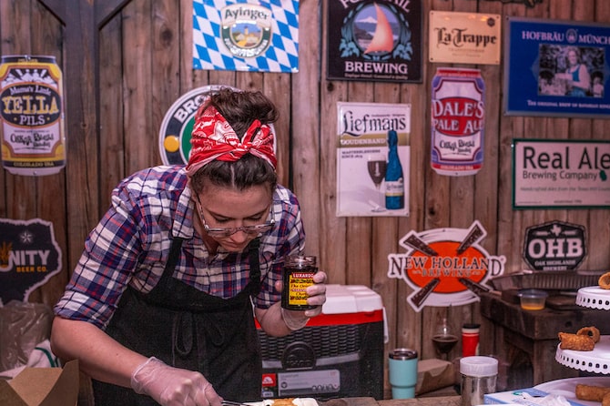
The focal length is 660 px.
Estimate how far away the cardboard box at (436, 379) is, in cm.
354.7
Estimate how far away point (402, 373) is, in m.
3.461
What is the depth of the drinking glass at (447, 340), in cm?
375.2
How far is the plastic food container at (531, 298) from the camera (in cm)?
328.5
